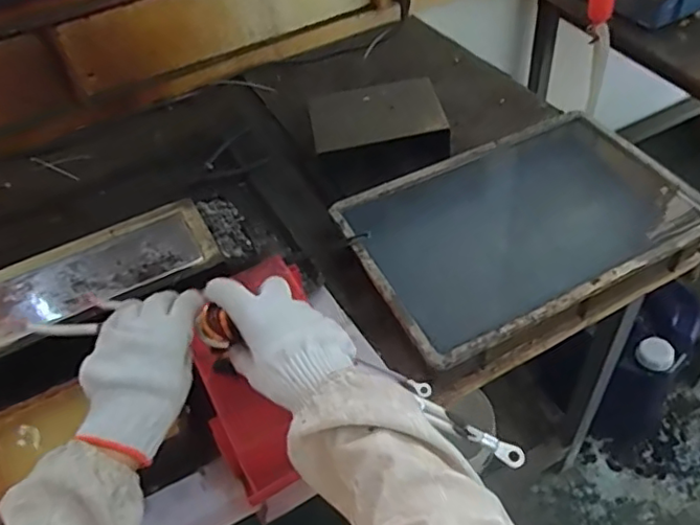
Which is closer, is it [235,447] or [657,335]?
[235,447]

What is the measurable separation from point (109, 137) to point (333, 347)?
0.83 m

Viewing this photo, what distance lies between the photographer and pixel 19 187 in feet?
3.55

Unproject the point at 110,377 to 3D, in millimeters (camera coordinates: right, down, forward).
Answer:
(-194, 93, 506)

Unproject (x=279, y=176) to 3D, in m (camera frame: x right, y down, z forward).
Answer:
(-0.110, -0.137, 0.972)

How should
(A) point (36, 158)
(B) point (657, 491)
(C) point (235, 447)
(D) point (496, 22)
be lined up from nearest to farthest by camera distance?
1. (C) point (235, 447)
2. (A) point (36, 158)
3. (B) point (657, 491)
4. (D) point (496, 22)

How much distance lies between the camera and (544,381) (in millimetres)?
1352

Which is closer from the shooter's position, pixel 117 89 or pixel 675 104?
pixel 117 89

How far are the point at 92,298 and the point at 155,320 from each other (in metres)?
0.26

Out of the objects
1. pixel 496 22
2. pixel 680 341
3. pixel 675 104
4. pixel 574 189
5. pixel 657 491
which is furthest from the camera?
pixel 675 104

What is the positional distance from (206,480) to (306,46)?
918 millimetres

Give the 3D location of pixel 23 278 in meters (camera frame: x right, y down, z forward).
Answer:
(-0.407, 0.020, 0.785)

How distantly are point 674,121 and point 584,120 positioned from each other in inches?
55.87

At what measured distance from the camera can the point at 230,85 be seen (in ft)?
3.98

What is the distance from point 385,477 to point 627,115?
6.550 ft

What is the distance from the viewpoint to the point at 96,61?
1.14m

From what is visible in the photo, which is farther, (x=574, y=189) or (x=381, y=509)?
(x=574, y=189)

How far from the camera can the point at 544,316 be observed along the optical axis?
2.269 feet

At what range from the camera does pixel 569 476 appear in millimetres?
1419

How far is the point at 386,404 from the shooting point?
1.388ft

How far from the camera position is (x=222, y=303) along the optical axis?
1.733ft

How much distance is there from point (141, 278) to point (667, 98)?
6.201 ft

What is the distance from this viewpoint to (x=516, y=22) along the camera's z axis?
155.1cm
